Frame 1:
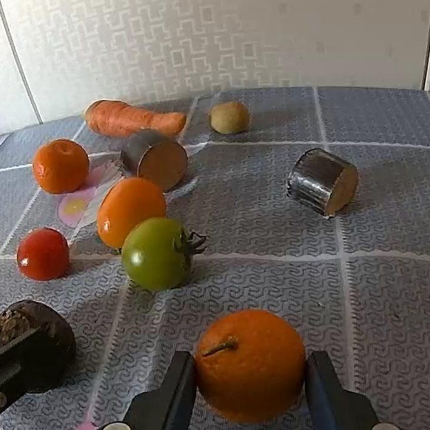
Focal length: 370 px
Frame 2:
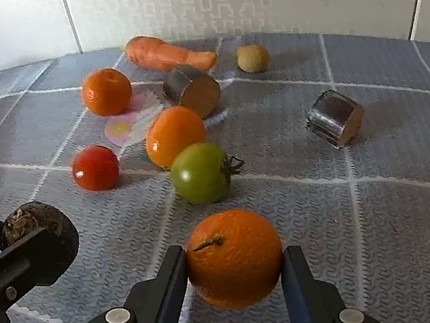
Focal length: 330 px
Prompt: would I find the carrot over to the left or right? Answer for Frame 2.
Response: left

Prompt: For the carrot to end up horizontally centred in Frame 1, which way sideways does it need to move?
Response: right

